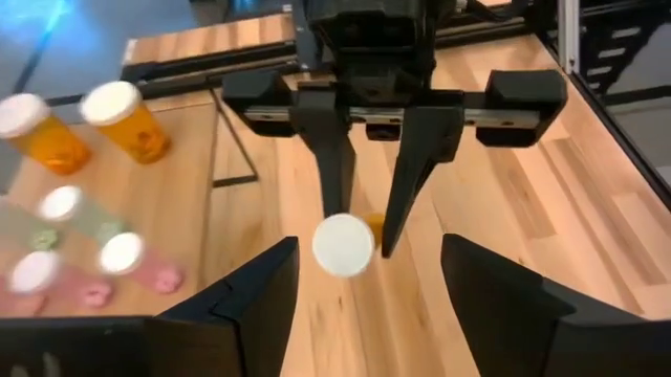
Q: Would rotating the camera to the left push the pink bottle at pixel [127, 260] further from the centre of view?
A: no
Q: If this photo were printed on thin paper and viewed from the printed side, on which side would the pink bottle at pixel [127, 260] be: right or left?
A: left
